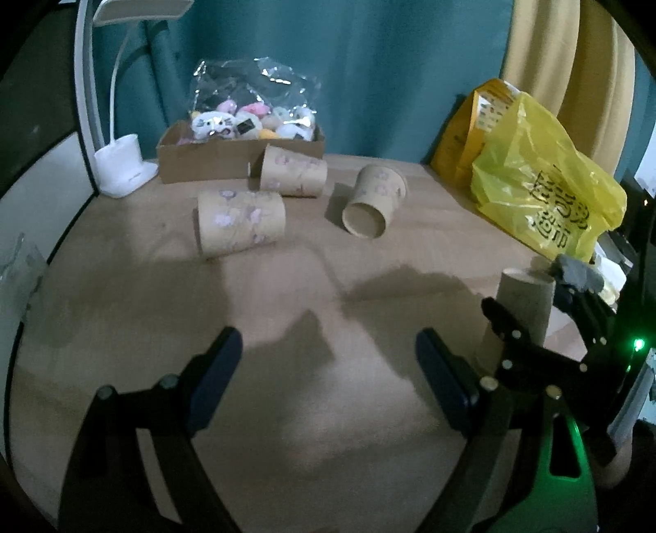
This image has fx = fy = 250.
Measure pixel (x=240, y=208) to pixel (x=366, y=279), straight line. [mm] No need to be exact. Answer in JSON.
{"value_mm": 140}
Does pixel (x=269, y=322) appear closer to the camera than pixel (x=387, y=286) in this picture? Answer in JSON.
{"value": true}
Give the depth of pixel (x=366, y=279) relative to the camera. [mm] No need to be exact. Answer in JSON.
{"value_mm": 252}
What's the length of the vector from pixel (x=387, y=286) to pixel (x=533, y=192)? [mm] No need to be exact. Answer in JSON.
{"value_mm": 354}
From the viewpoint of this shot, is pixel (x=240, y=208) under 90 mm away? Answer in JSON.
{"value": false}
